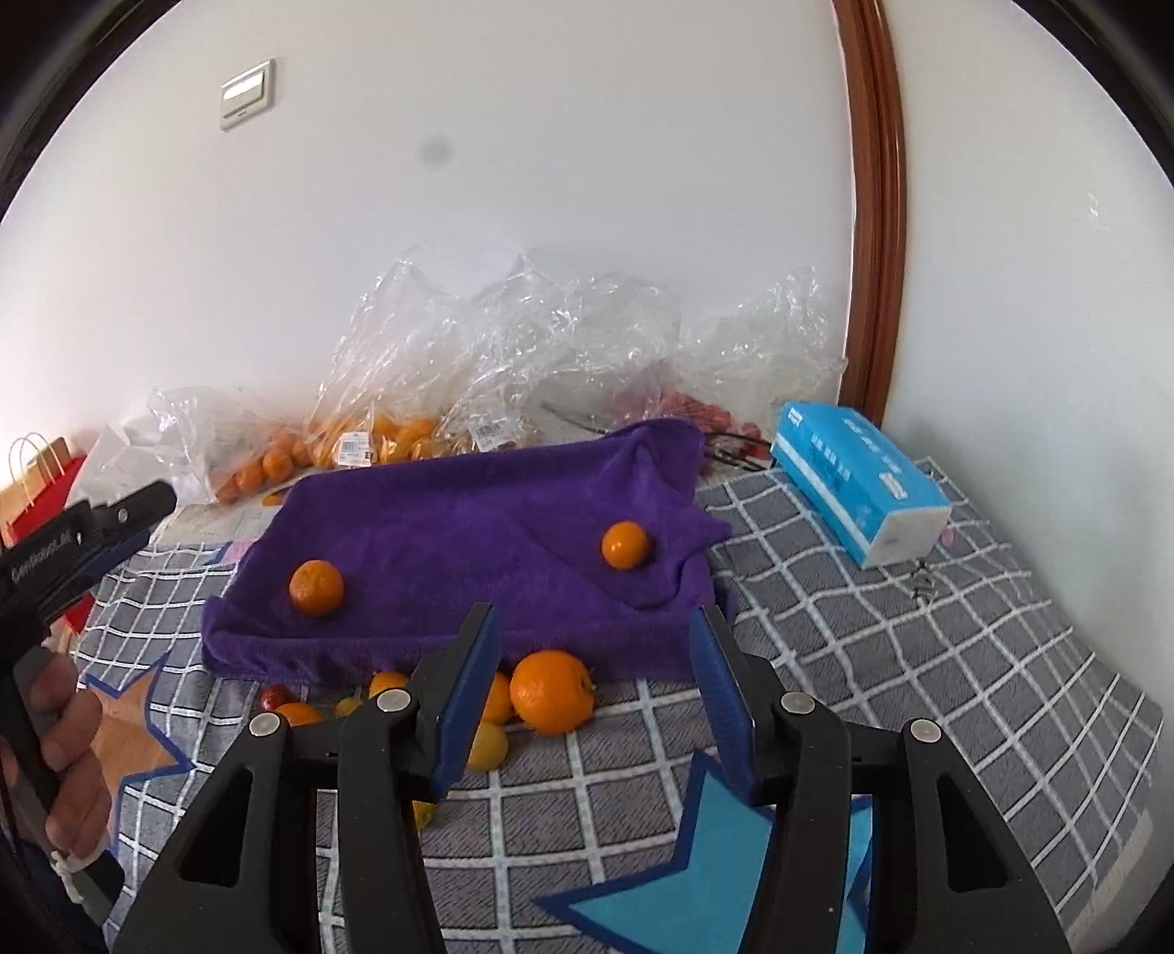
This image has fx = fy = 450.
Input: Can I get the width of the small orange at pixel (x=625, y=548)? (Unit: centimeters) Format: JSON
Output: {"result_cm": 3.3}
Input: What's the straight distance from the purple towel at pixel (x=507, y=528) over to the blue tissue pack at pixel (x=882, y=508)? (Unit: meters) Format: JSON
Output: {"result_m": 0.276}
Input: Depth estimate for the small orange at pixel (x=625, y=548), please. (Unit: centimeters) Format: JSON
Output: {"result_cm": 29.7}
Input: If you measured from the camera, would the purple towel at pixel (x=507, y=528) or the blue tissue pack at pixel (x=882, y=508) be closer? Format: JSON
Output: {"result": "blue tissue pack"}
